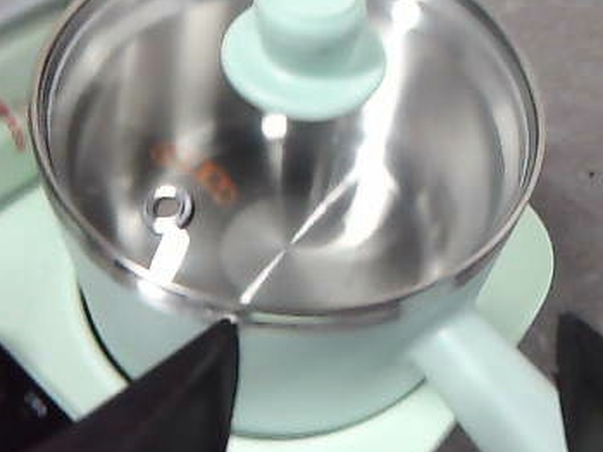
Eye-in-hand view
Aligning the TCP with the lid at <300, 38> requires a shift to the left.
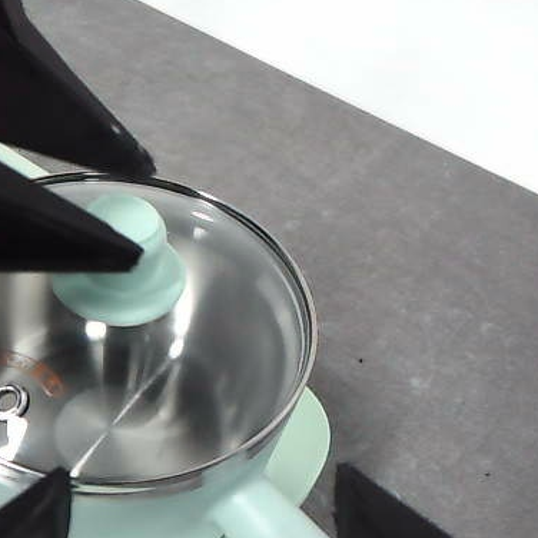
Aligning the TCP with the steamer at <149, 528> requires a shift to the left.
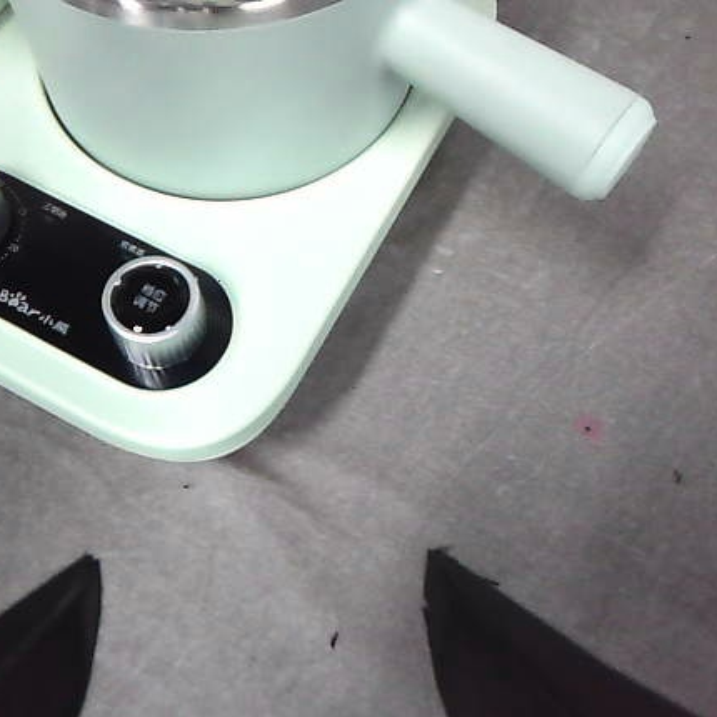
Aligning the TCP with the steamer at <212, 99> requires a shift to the left.
